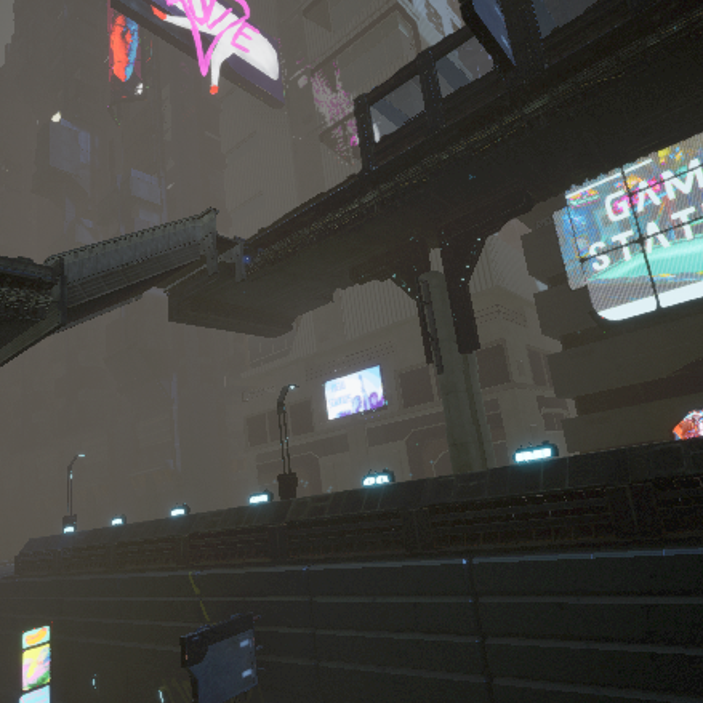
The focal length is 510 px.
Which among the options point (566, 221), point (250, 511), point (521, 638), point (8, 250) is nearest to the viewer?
point (521, 638)

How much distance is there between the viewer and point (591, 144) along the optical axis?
15.1m

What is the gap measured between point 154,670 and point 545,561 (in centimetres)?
1824

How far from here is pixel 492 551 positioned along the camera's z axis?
1290 cm

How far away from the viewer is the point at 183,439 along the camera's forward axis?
160 ft

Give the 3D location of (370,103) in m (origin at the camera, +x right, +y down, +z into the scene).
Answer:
(0.75, -8.54, 17.86)

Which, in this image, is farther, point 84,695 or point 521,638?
point 84,695

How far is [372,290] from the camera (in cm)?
3603

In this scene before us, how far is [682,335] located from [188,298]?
20.7 meters

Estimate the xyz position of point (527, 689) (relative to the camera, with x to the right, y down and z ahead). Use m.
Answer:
(4.17, 7.96, 11.52)

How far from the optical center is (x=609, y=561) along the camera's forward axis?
10645 millimetres

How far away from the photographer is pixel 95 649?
24.7 m

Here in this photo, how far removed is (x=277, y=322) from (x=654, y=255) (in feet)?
57.9

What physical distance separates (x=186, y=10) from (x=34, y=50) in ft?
172

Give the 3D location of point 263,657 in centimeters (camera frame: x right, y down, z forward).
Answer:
(-289, 1037, 1753)

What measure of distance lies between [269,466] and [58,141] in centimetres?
4721

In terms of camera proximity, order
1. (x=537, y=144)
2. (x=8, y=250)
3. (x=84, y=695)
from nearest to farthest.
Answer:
(x=537, y=144), (x=84, y=695), (x=8, y=250)

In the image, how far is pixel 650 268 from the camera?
786 inches

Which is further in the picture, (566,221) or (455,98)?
(566,221)

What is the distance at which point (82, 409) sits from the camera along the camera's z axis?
55.6 meters

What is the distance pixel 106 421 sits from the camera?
57.3 meters

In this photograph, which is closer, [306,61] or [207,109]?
[306,61]

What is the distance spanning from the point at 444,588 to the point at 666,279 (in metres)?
15.1
